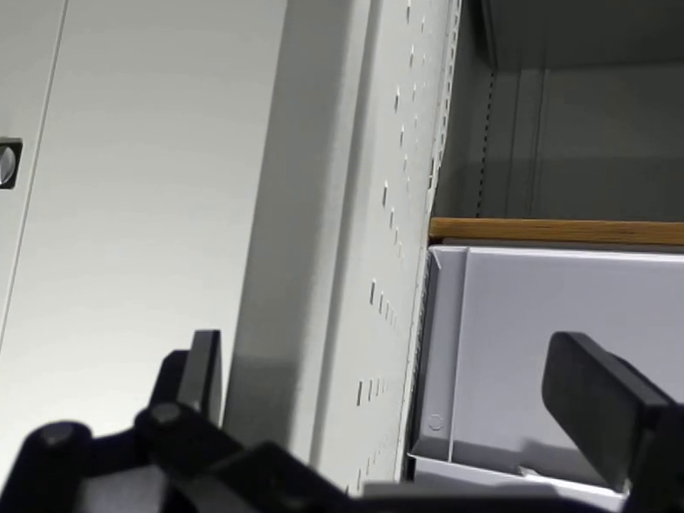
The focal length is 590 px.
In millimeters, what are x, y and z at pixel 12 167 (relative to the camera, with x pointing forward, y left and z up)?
(1007, 591, 161)

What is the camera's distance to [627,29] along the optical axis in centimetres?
125.2

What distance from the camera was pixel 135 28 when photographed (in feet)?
3.21

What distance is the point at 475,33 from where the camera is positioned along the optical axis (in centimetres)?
128.0

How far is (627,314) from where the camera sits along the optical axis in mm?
691

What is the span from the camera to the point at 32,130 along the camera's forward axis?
100.8cm

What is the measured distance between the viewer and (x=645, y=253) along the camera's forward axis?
2.316 feet

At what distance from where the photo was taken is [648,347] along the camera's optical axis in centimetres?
68.0

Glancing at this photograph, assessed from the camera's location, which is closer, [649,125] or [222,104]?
[222,104]

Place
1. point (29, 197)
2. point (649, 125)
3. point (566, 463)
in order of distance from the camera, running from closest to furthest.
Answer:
point (566, 463) < point (29, 197) < point (649, 125)

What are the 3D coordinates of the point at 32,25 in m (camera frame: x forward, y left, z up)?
(1.058, 0.576, 0.431)

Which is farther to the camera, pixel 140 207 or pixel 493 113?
pixel 493 113

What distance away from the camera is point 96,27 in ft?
3.30

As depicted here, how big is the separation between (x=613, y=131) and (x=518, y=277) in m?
0.77

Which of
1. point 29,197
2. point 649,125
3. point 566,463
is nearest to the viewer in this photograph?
point 566,463

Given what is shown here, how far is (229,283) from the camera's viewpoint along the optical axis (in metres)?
0.83

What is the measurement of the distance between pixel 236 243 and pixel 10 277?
437mm

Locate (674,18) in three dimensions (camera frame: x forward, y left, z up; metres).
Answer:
(1.207, -0.603, 0.437)

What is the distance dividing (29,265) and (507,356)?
2.505 ft

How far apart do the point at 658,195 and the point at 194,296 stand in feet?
3.20

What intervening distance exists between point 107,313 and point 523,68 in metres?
1.06

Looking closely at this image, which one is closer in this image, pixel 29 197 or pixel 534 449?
pixel 534 449

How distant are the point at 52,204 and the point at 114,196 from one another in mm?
131
